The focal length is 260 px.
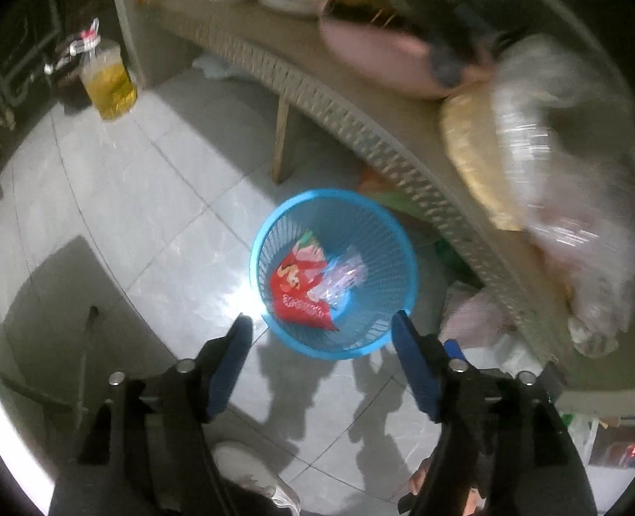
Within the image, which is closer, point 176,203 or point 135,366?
point 135,366

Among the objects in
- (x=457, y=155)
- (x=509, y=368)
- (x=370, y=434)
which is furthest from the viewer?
(x=370, y=434)

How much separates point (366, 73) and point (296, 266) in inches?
14.23

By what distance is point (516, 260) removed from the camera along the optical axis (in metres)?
0.248

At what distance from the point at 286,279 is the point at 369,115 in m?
0.335

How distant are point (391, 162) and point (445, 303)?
1.543 ft

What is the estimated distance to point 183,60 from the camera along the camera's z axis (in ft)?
1.991

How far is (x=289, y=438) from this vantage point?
0.470m

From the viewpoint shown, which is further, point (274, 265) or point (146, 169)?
point (146, 169)

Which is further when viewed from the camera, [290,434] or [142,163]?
[142,163]

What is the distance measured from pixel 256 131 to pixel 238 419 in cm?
72.4

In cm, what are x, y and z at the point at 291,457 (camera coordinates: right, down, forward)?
(-6.3, 46.3, 45.7)

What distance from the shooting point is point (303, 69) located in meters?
0.255

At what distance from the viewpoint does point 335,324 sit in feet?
1.597

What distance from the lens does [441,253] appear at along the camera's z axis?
24.53 inches

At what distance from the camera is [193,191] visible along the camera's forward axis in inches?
22.18

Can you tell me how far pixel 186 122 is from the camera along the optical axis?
604 millimetres

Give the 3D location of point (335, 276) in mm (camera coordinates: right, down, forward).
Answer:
(34, 36, 499)

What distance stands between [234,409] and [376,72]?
647mm

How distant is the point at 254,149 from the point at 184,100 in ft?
1.102

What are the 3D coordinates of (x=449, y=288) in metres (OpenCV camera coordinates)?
(0.356, 0.083, 0.624)

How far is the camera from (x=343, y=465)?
1.543ft

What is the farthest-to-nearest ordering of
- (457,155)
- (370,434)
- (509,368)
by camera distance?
(370,434) > (509,368) > (457,155)
